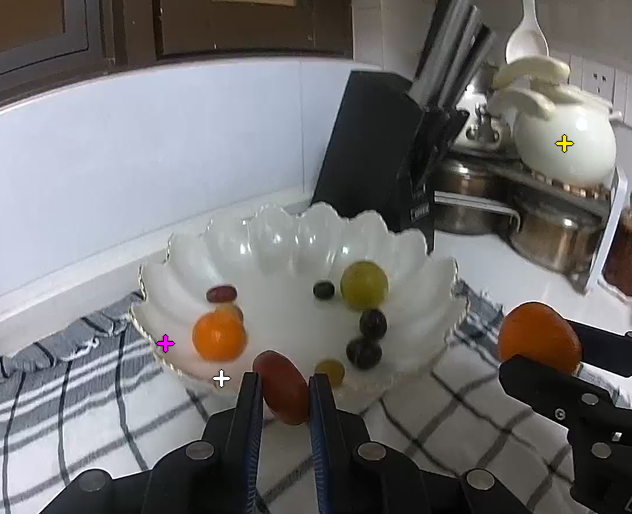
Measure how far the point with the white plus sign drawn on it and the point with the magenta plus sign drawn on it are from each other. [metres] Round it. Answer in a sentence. The segment joining the point with the white plus sign drawn on it and the point with the magenta plus sign drawn on it has a length of 0.05 m.
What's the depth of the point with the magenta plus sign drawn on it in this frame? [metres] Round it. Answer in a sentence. The camera sees the point with the magenta plus sign drawn on it at a depth of 0.24 m.
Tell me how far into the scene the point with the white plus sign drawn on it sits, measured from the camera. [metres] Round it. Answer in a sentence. The distance from the camera to the point with the white plus sign drawn on it is 0.25 m.
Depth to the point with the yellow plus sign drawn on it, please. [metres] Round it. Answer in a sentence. Relative to the camera, the point with the yellow plus sign drawn on it sits at a depth of 0.34 m.
